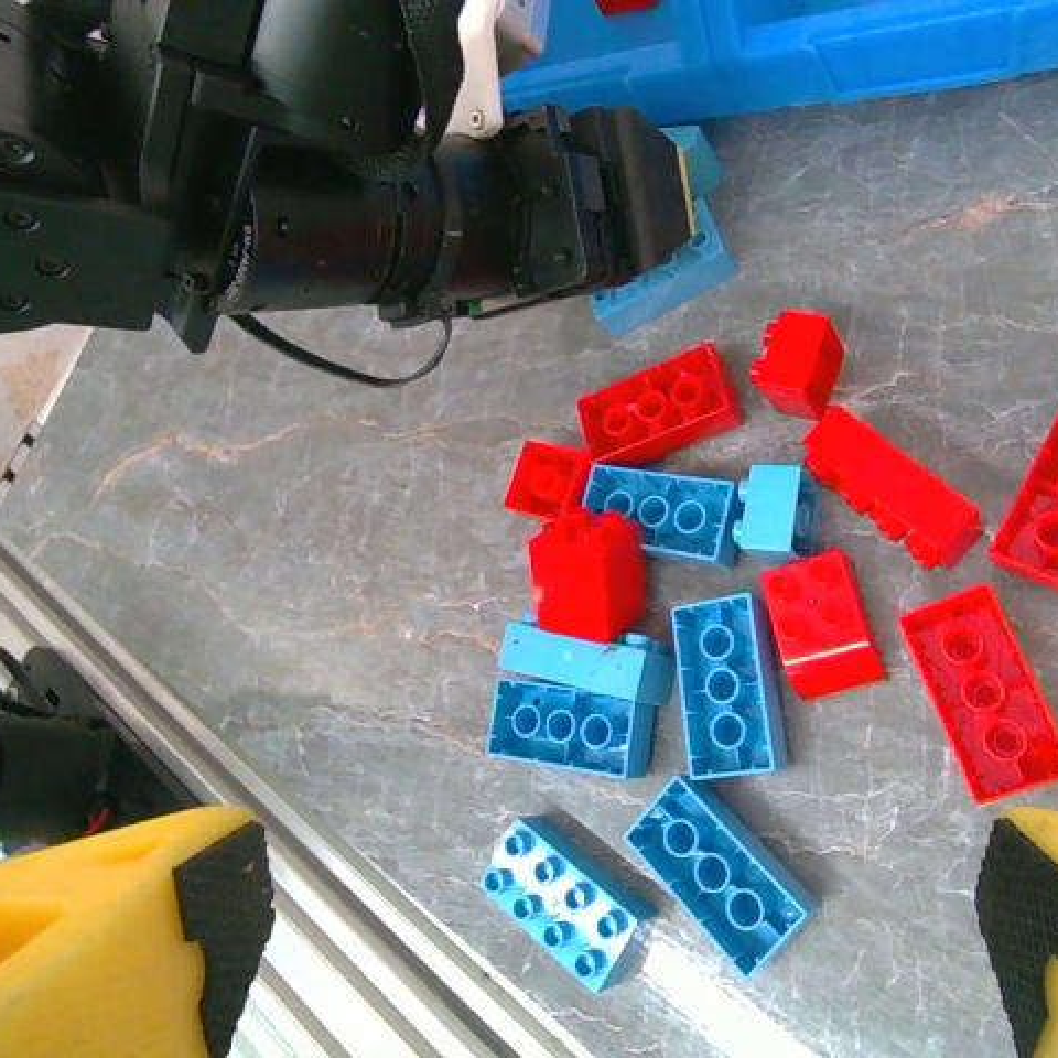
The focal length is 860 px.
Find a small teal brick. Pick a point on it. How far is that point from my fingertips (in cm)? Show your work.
Where the fingertips would meet: pixel (622, 845), depth ≈ 9.3 cm
Small teal brick: pixel (702, 263), depth ≈ 36.6 cm
Ahead = object depth - fingertip depth = 36.6 - 9.3 = 27.3 cm
Right of the fingertips ≈ 3.5 cm
Down from the fingertips ≈ -14.5 cm
Total distance = √(ahead² + right² + down²) = √(27.3² + 3.5² + (-14.5)²) = 31.1 cm
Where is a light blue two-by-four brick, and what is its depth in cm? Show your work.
Location: (633, 671)
Edge pixels: (504, 641), (672, 675)
Size in the image = √((672 - 504)² + (675 - 641)²) = 171 px
Physical size ≈ 6.9 cm
Distance from the camera = focal length × physical size / size in the image = 860 × 6.9 / 171 = 34.7 cm
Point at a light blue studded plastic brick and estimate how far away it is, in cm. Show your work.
Location: (558, 893)
Edge pixels: (499, 846), (631, 957)
Size in the image = √((631 - 499)² + (957 - 846)²) = 172 px
Physical size ≈ 6.5 cm
Distance from the camera = focal length × physical size / size in the image = 860 × 6.5 / 172 = 32.5 cm
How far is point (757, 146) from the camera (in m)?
0.39
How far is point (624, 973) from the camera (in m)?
0.32
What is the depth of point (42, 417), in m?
0.61
